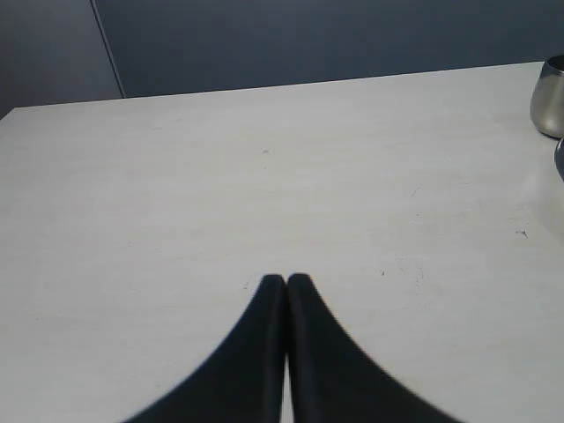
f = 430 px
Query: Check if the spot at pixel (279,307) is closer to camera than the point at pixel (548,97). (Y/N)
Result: Y
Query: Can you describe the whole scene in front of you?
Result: A pale, light wood-like surface with a few small dark marks fills most of the view, and its middle is empty. Your dark gripper reaches in from the bottom, and a shiny grey object and a darker item are partly visible at the right edge. Behind the surface is a plain dark bluish-grey background.
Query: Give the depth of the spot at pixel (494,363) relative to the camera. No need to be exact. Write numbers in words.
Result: twenty-eight centimetres
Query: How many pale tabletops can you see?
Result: Just one.
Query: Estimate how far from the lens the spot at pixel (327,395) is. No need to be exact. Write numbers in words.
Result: six centimetres
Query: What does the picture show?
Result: It shows a mostly bare, pale tabletop with dark gripper fingers at the bottom and part of a shiny metallic object at the right edge.
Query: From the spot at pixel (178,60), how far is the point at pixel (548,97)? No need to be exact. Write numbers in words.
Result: seventy-one centimetres
